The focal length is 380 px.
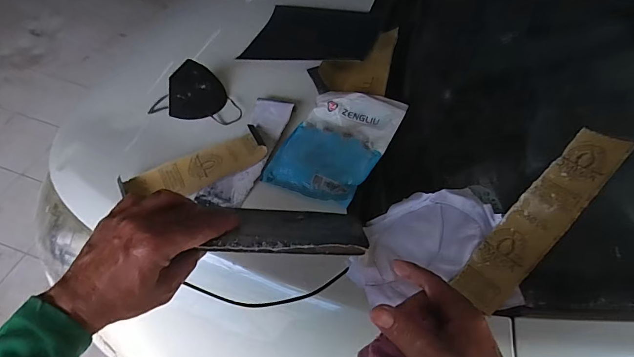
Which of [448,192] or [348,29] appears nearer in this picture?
[448,192]

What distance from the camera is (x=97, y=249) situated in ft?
1.09

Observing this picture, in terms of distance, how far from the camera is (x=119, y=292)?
322mm

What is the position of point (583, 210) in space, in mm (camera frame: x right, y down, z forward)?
(327, 39, 467)

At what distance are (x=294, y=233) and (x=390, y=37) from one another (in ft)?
1.87

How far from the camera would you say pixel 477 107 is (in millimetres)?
648

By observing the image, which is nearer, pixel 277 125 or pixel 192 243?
pixel 192 243

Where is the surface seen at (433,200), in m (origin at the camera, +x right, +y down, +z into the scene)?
(0.169, 0.032, 0.555)

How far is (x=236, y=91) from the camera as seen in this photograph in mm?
769

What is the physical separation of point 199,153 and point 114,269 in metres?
0.37

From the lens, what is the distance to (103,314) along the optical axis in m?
0.32

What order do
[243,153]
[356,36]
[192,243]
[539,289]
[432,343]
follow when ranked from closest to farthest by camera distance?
[432,343]
[192,243]
[539,289]
[243,153]
[356,36]

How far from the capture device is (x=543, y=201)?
0.50 m

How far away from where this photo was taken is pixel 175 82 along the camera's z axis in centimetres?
70.0

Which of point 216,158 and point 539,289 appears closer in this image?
point 539,289

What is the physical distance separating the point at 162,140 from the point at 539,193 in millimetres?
685

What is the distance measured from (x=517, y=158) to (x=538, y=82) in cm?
18.3

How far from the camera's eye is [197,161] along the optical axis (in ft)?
2.16

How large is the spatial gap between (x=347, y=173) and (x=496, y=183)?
214 millimetres

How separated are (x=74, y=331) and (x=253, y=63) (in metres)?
0.60

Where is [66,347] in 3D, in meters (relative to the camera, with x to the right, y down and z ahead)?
(-0.201, 0.135, 0.305)

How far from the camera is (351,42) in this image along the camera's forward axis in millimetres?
867

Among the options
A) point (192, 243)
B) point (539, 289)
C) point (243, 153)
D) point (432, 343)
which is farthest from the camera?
point (243, 153)
